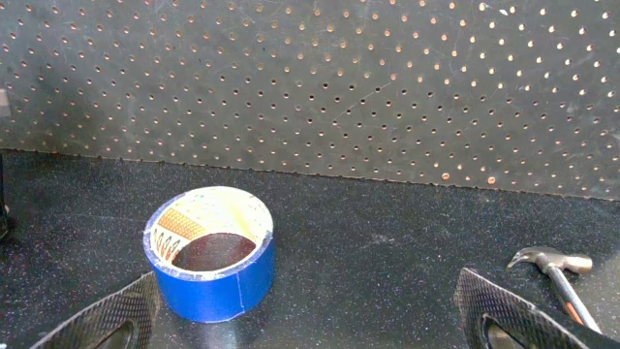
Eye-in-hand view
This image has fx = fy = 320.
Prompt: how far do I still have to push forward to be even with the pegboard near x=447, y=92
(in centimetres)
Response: 24.0

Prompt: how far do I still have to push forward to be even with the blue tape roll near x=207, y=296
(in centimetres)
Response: 5.8

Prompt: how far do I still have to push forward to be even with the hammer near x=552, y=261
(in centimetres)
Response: 12.2

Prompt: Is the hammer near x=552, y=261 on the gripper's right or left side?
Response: right

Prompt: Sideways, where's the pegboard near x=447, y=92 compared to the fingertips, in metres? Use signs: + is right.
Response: 0.116

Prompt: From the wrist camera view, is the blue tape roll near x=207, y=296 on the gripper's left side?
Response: Yes

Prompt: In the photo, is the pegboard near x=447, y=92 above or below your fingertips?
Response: Above

